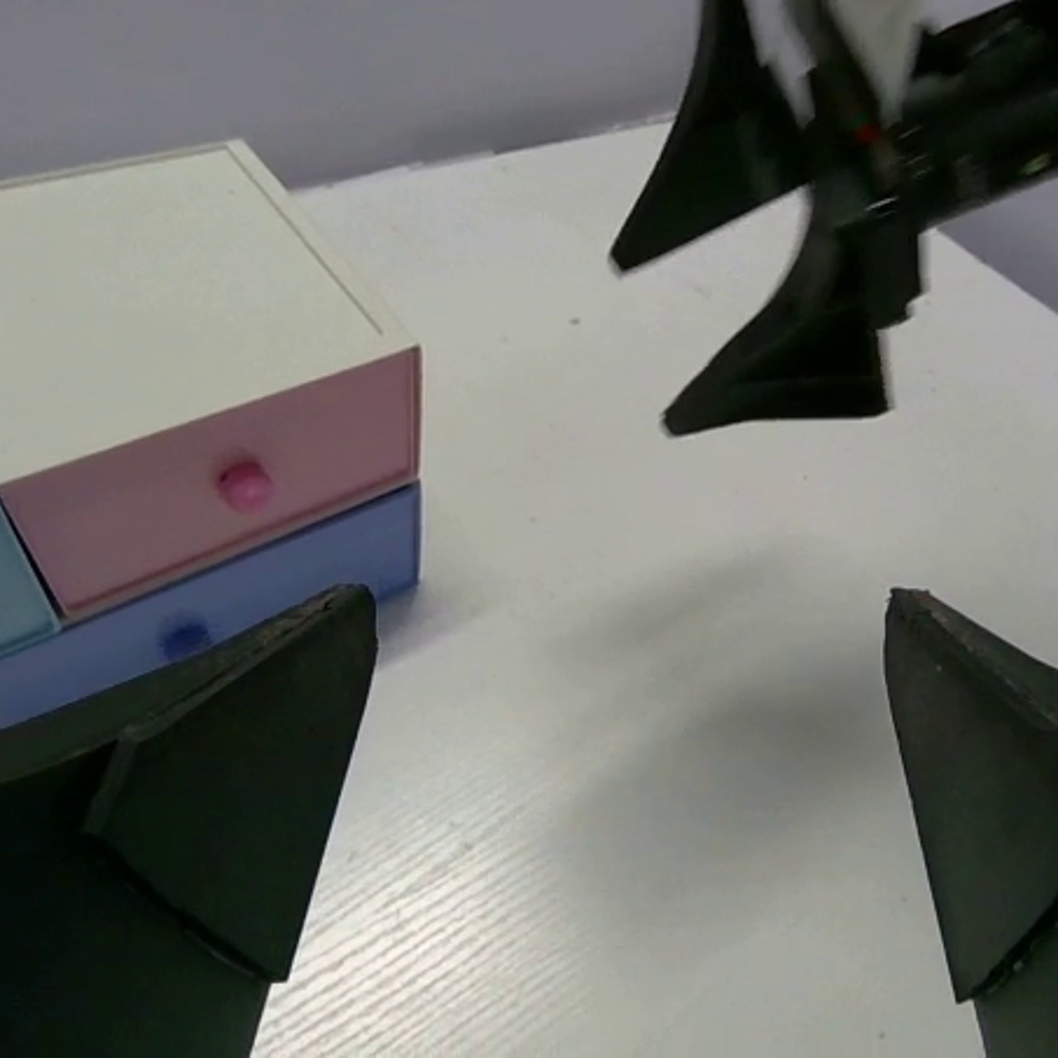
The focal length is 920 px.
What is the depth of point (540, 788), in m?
0.421
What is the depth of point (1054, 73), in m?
0.264
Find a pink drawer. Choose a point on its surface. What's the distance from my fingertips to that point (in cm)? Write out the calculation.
Where the fingertips would meet: pixel (624, 609), depth ≈ 14.9 cm
Pink drawer: pixel (143, 514), depth ≈ 33.4 cm
Forward = object depth - fingertip depth = 33.4 - 14.9 = 18.5 cm
Right of the fingertips ≈ -18.3 cm
Down from the fingertips ≈ -1.4 cm
Straight-line distance = √(forward² + right² + down²) = √(18.5² + (-18.3)² + (-1.4)²) = 26.1 cm
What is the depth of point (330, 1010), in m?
0.348
